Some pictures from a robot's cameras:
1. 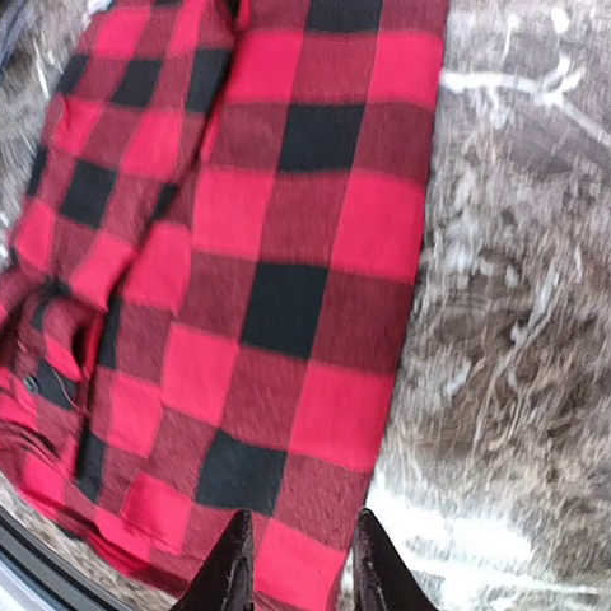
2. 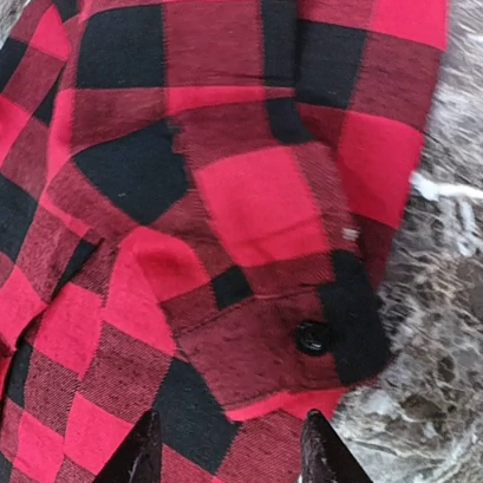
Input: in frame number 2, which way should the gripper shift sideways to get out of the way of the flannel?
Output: right
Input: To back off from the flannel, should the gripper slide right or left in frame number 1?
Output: right
